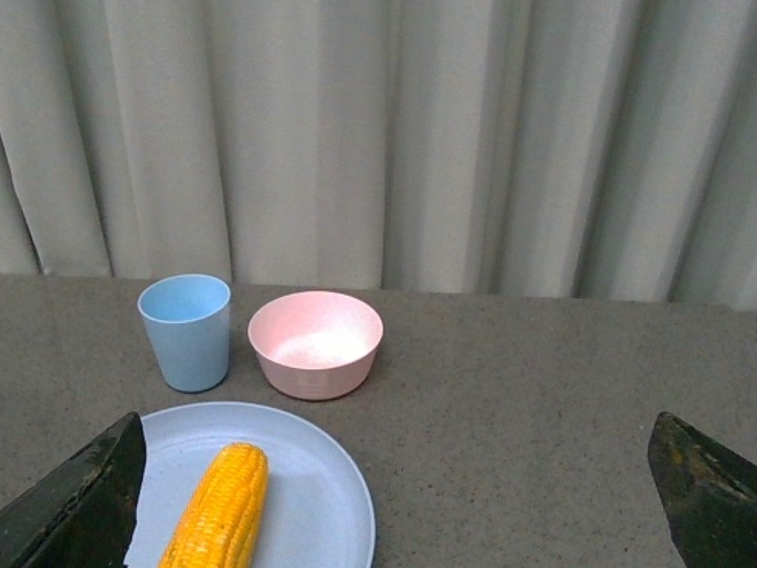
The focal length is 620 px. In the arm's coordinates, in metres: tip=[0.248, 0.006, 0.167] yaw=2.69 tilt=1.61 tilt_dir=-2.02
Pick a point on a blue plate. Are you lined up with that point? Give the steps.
Blue plate: pixel (311, 564)
Where the gripper would land if it went straight down: below the picture
Gap right in the picture: about -0.029 m
Gap up in the picture: about 0.183 m
Picture right, in the arm's axes = (cos(yaw), sin(yaw)) = (cos(2.69), sin(2.69)) = (-0.900, 0.436)
Picture up, in the arm's axes = (-sin(yaw), cos(yaw)) = (-0.436, -0.900)
Move = gap right * picture right + gap up * picture up = -0.029 * (-0.900, 0.436) + 0.183 * (-0.436, -0.900) = (-0.054, -0.177) m
New position = tip + move = (0.248, 0.006) + (-0.054, -0.177) = (0.194, -0.171) m
Distance to move = sqrt((-0.054)^2 + (-0.177)^2) = 0.185 m
Lined up (within 0.02 m)? 0.185 >= 0.02, so no
